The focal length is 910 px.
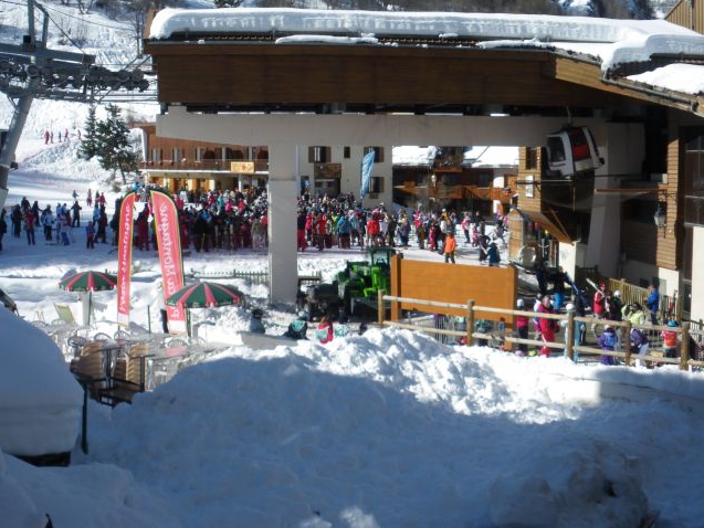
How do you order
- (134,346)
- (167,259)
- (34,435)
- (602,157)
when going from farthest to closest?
(602,157) → (167,259) → (134,346) → (34,435)

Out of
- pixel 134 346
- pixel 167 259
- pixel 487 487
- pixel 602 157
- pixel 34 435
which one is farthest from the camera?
pixel 602 157

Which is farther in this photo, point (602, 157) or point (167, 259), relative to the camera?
point (602, 157)

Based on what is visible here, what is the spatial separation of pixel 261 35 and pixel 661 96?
27.1 ft

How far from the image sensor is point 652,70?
1796 cm

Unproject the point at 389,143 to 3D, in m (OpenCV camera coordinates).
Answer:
(0.86, -2.78, 20.88)

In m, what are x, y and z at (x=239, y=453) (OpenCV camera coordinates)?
(-1.09, 1.84, 8.91)

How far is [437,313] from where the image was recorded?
15329 mm

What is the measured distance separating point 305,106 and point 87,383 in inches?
454

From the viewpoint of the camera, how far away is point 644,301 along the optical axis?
62.3ft

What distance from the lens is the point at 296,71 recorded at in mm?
19347

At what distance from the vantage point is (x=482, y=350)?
13.6 m

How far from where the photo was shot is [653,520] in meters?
8.73

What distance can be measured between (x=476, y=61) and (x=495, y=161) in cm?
3213

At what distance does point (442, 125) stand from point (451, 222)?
394 inches

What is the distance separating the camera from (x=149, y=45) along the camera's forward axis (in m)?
18.5

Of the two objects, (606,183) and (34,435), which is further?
(606,183)

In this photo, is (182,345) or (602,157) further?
(602,157)

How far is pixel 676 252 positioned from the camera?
18801mm

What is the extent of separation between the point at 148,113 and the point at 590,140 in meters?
54.4

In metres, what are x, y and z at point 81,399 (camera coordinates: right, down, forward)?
(-2.25, 1.13, 7.64)

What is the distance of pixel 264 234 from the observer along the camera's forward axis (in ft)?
92.9

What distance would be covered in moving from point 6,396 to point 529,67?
15.5 m
